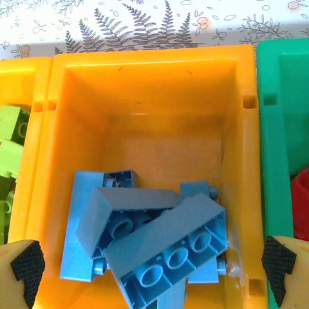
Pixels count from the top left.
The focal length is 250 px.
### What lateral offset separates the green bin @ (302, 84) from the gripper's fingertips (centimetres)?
It comes to 9.4 centimetres right.

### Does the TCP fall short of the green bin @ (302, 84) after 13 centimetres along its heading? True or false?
false

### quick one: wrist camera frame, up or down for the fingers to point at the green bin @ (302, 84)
Head up to aim at the green bin @ (302, 84).

